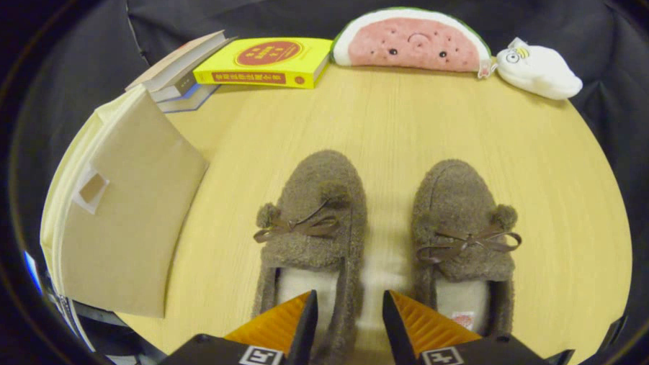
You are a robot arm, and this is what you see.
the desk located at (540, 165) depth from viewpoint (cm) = 21.6
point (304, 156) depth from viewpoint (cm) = 28.4
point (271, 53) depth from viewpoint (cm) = 39.4
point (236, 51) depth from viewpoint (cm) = 41.2
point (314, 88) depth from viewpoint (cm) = 38.4
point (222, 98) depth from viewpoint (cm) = 42.8
